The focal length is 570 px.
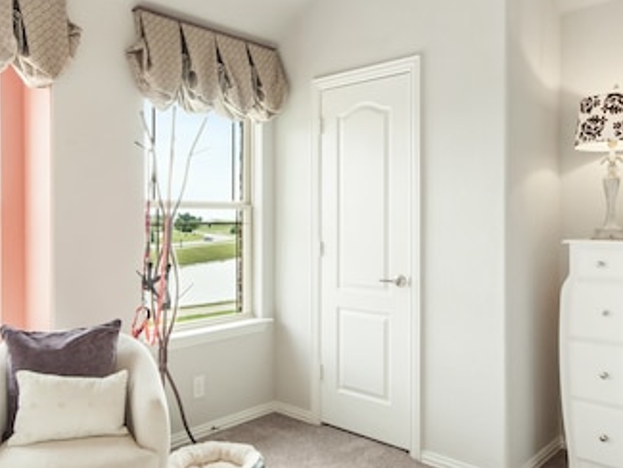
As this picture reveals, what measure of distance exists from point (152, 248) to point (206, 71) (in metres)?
1.07

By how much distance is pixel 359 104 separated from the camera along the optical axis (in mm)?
3355

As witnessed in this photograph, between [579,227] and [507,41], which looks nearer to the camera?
[507,41]

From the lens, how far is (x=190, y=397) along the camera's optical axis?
3237 millimetres

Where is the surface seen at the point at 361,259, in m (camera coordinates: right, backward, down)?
(0.27, -3.37, 0.15)

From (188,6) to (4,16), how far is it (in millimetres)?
1085

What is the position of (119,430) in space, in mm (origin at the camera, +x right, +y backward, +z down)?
(-756, -2132, 771)

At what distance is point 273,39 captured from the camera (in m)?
3.68

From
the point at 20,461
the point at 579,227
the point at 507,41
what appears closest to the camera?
the point at 20,461

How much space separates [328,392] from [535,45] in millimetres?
2258

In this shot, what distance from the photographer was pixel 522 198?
2.96m

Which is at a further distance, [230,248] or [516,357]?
[230,248]

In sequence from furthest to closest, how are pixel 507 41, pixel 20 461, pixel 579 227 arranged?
pixel 579 227, pixel 507 41, pixel 20 461

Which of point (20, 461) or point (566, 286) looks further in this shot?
point (566, 286)

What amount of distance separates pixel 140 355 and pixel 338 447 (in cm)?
138

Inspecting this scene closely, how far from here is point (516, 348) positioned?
2.90m

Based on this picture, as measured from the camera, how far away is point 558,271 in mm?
3343

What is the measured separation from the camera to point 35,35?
2.44m

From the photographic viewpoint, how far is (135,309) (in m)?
2.95

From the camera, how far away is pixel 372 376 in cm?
333

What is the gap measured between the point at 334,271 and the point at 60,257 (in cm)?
162

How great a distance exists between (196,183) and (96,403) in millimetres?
1673

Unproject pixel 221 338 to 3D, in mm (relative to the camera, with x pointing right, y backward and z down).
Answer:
(-562, -3399, 638)
